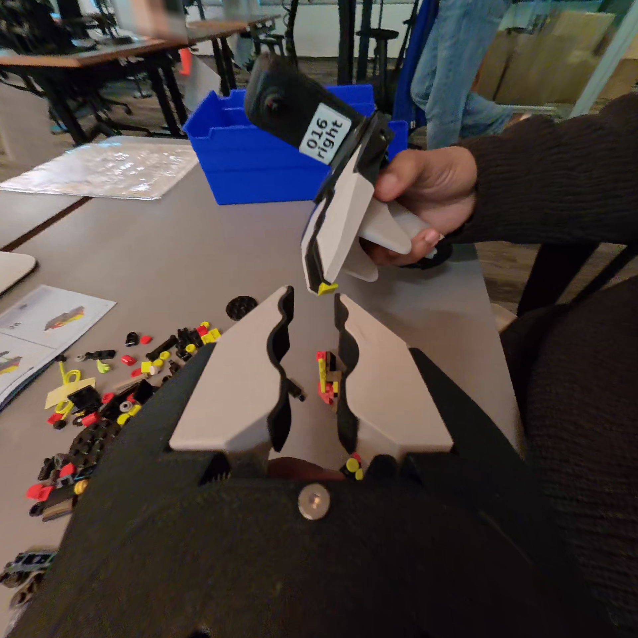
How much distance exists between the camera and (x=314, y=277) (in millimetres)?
143

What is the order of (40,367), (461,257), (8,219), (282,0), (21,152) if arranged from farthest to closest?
(282,0)
(21,152)
(8,219)
(461,257)
(40,367)

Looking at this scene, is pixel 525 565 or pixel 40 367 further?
pixel 40 367

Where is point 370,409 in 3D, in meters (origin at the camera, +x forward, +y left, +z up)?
(0.072, -0.014, -0.025)

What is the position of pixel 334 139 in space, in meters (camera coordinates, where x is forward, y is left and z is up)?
(0.223, -0.013, 0.150)

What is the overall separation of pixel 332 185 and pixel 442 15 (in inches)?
55.97

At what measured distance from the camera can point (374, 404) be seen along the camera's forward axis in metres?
0.073

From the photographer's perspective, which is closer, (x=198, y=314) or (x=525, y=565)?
(x=525, y=565)

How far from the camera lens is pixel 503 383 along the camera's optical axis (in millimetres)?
219

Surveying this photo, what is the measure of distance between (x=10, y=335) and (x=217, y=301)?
0.631 feet

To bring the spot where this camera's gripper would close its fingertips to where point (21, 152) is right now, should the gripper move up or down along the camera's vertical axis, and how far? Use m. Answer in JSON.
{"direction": "up", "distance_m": 1.065}

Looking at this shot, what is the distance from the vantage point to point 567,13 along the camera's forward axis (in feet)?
9.068

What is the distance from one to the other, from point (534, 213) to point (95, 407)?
0.418 metres

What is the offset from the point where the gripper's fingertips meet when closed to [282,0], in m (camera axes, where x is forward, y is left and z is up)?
(4.545, 0.644, 5.581)

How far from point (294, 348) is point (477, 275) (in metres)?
0.223

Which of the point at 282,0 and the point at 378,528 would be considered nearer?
the point at 378,528

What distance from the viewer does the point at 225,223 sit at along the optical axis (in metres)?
0.379

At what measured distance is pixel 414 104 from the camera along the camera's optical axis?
140.9cm

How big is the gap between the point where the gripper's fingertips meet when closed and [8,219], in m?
0.532

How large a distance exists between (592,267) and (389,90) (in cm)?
154.1

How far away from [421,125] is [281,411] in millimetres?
1904

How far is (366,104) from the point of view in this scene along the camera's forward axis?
0.471m

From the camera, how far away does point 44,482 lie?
0.179m

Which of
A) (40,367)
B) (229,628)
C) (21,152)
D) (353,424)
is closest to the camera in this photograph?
(229,628)

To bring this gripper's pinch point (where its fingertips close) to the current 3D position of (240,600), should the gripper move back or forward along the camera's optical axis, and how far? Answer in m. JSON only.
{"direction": "back", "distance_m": 0.113}

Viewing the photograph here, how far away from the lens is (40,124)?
70.70 inches

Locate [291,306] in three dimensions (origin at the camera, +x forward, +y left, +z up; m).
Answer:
(0.117, 0.012, 0.005)
